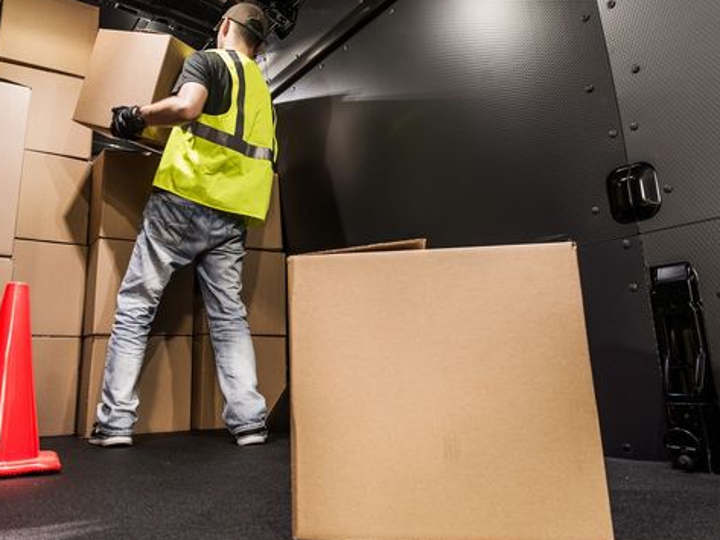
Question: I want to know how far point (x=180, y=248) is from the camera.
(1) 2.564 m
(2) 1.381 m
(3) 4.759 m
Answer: 1

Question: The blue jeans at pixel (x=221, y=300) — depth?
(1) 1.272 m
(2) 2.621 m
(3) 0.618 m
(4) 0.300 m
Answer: 2

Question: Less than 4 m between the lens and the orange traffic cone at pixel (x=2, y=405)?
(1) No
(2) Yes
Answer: 2

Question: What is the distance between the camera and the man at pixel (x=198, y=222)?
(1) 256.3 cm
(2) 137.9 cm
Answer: 1

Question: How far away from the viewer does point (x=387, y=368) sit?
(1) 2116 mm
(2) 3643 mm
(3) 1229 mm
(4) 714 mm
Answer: 3

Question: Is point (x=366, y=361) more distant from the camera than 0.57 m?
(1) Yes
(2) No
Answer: 1

